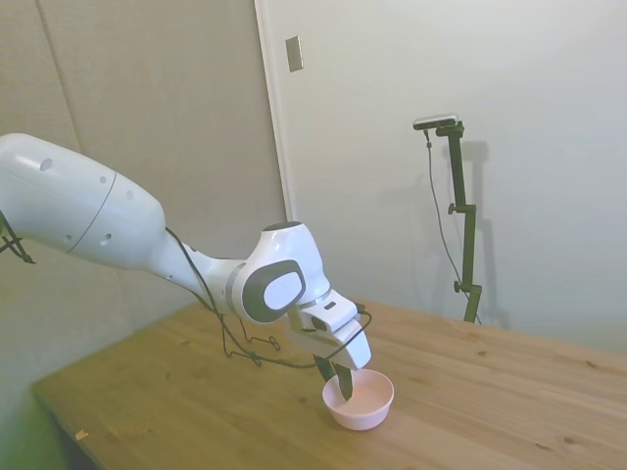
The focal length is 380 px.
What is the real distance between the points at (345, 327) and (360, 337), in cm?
2.8
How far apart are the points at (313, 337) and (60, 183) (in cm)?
45.3
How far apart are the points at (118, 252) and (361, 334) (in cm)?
37.8
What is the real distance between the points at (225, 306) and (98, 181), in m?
0.26
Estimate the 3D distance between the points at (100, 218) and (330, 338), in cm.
39.5
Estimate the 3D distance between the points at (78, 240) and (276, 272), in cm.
25.2
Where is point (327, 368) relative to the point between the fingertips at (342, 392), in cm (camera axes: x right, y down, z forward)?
-2.8, -4.5, -0.1
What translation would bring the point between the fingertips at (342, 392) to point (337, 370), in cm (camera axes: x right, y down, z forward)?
-1.2, -5.6, -4.4
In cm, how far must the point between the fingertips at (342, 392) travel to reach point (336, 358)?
11.5
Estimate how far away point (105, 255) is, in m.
0.42
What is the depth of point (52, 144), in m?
0.41
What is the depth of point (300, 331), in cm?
71.6
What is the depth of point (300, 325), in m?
0.65
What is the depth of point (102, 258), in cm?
42.9
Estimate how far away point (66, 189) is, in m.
0.39
